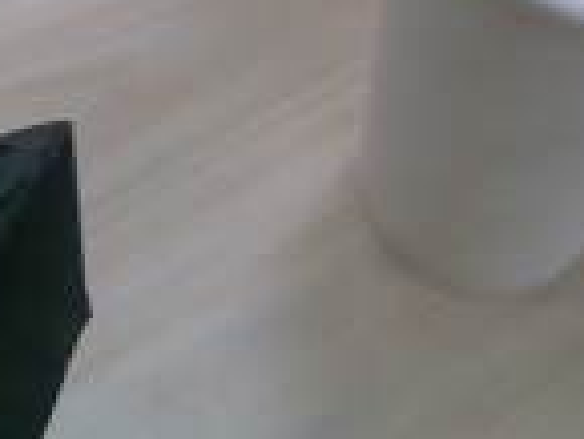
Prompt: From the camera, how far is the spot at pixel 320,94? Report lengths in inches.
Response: Close to 8.6 inches.

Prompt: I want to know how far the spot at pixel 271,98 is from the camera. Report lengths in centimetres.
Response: Its depth is about 21.6 centimetres.

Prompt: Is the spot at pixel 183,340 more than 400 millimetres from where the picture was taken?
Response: no

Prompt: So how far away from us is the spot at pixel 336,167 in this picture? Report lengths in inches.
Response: I'd estimate 8.2 inches.

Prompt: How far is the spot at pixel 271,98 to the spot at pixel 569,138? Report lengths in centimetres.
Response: It comes to 8.9 centimetres.

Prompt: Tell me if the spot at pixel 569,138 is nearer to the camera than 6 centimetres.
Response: no

